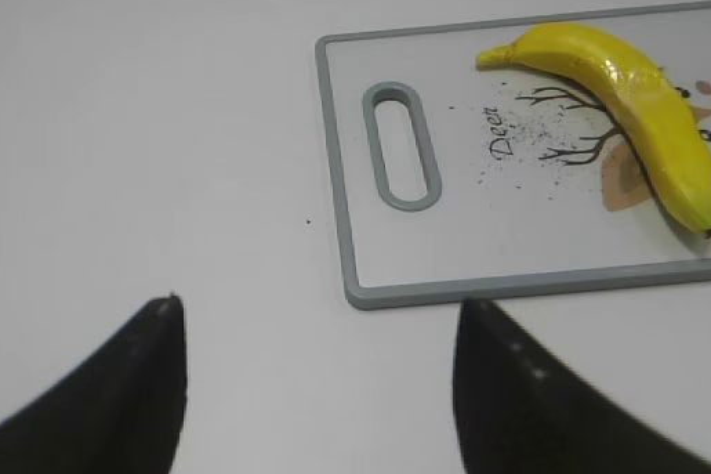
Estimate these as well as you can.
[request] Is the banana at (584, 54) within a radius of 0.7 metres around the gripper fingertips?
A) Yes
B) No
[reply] A) Yes
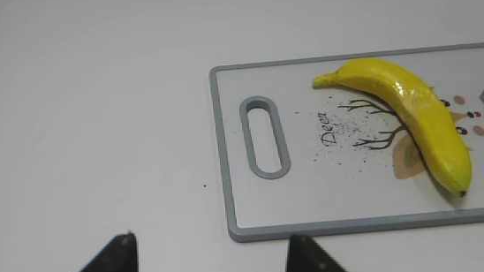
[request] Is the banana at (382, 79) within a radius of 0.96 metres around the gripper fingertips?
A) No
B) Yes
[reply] B) Yes
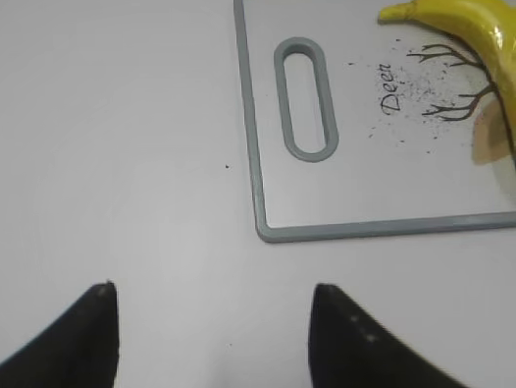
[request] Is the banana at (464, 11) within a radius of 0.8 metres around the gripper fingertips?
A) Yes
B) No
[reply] A) Yes
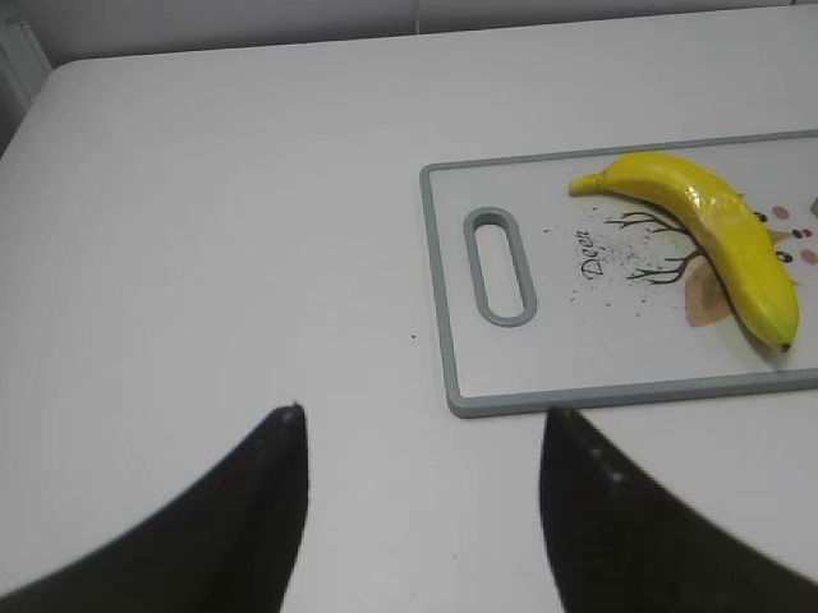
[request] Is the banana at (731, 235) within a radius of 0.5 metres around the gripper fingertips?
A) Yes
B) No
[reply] A) Yes
